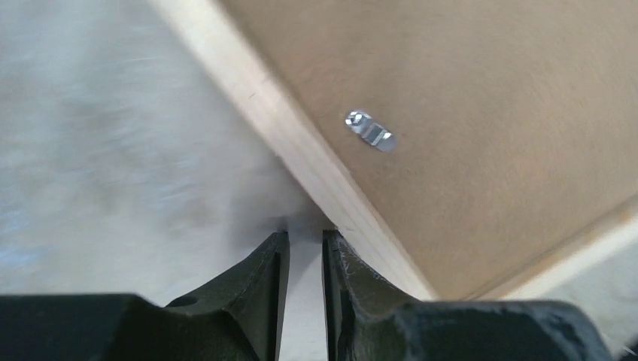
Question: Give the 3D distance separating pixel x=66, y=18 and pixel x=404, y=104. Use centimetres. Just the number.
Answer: 12.3

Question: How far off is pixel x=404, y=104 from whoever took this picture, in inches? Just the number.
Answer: 5.1

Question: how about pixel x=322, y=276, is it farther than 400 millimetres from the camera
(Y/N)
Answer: N.

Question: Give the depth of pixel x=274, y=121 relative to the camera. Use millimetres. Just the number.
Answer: 123

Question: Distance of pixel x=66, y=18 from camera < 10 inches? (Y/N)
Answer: Y.

